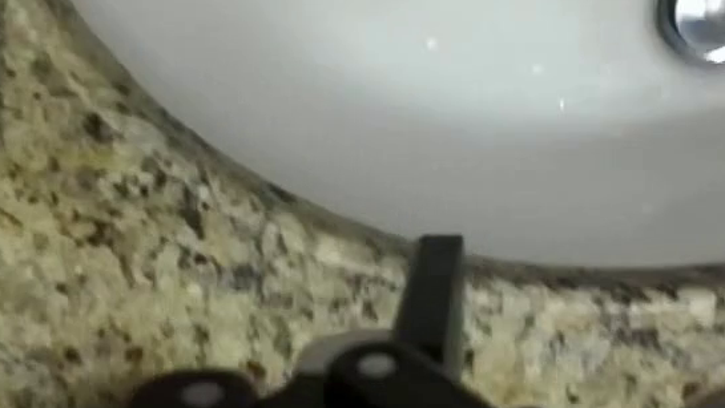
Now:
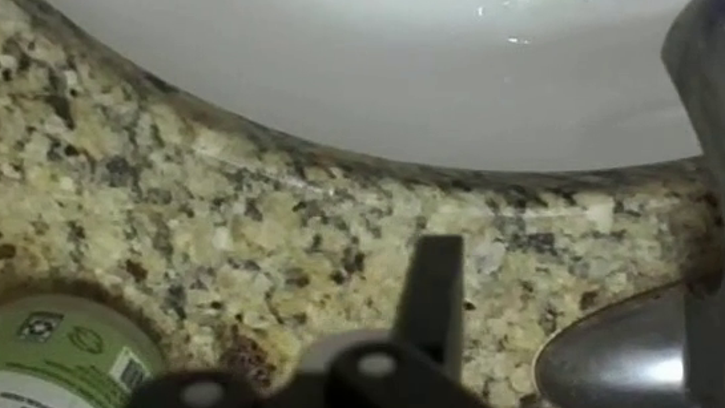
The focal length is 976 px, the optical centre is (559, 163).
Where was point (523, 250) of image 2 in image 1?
[628, 344]
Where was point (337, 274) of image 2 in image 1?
hidden
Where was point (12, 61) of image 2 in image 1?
[150, 178]
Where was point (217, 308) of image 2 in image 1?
hidden
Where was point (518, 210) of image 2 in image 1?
[623, 306]
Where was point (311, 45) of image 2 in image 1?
[425, 154]
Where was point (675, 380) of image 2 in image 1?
out of view
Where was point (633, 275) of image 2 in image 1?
out of view
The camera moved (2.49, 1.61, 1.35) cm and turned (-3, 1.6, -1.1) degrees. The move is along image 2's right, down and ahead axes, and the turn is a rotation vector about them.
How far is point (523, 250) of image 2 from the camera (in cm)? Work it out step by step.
Same point in image 1: (628, 344)
Lens distortion: small
Without the rotation = (628, 344) rotated by (3, -1.6, 1.1) degrees = (597, 292)
Disparity in x = 597 - 523 = 74 px
Pixels from centre = 597 - 559 = 38 px
Depth = (focal length * move right - pixels from centre * move ahead) / disparity = (976 * 2.49 - 38 * 1.35) / 74 = (2430.24 - 51.3) / 74 = 2378.94 / 74 = 32.1 cm
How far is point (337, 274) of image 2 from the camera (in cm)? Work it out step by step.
Same point in image 1: hidden, so can't triangulate
Depth by eye ~ 32.7 cm
